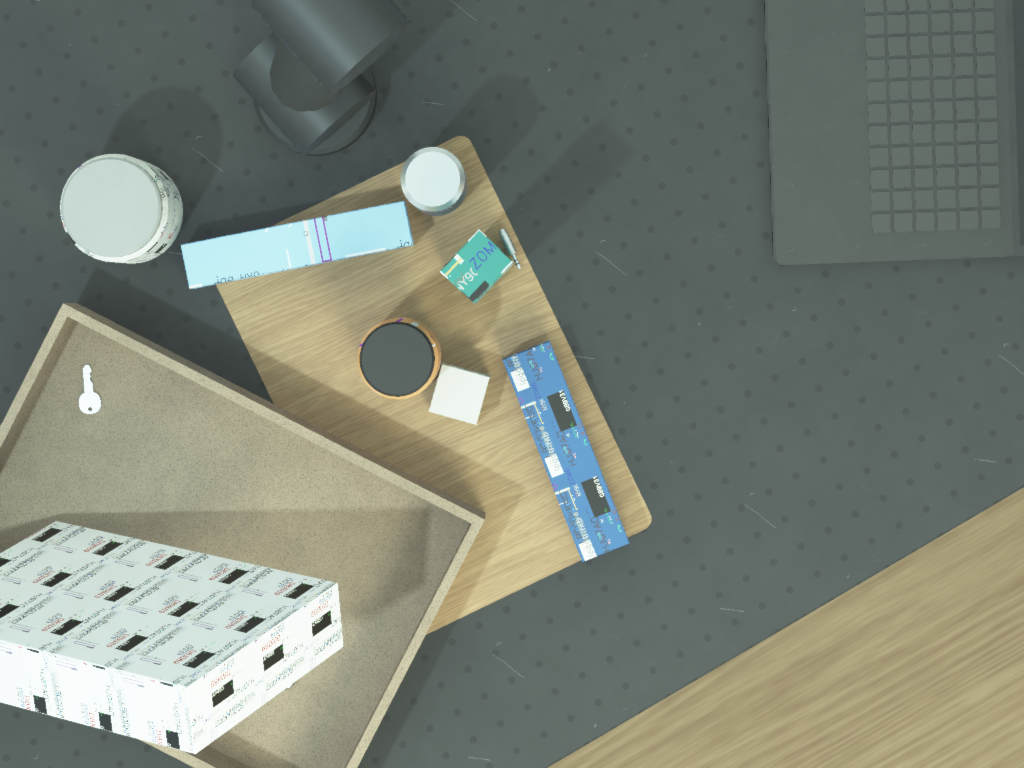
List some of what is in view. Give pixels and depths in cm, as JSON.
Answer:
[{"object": "box", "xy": [565, 451], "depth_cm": 239.9}]

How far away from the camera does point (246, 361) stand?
95.91 inches

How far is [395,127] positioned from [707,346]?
1.087ft

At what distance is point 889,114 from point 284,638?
0.697 meters

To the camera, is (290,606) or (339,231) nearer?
(290,606)

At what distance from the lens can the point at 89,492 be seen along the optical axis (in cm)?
243.6

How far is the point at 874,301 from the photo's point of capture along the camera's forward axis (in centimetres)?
243.4

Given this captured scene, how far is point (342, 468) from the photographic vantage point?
2436mm

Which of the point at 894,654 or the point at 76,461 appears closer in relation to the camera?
the point at 76,461

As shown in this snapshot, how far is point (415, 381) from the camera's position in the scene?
2.314 metres

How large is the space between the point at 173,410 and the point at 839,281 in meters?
0.590

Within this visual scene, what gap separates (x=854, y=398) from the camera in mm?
2437

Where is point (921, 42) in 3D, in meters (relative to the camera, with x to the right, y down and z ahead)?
(0.353, -0.295, 2.414)

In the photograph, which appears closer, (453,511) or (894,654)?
(453,511)

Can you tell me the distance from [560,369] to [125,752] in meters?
0.509

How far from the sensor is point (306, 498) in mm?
2436

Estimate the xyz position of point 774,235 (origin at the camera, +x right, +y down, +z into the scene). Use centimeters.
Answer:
(22.7, -12.9, 242.1)

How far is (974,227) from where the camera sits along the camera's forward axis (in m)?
2.419
